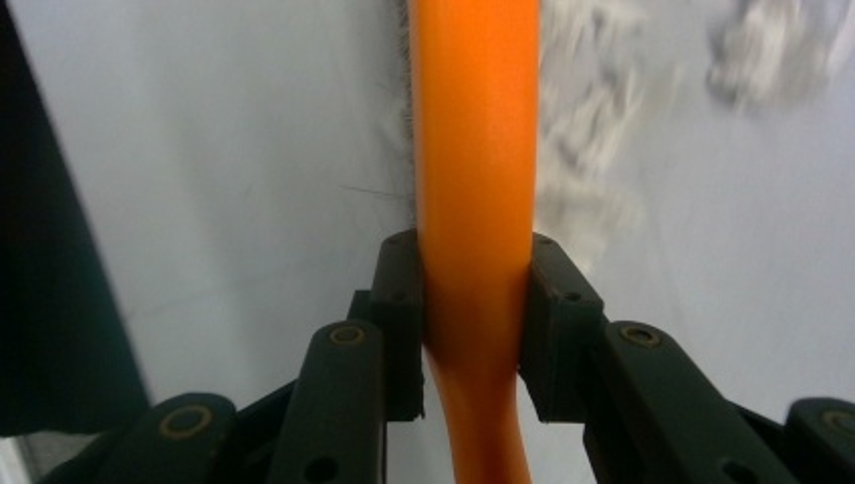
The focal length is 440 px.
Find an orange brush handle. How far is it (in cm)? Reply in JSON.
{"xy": [472, 47], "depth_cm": 7.5}
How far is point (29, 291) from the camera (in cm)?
16.9
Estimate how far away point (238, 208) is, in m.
0.161
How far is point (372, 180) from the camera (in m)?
0.157
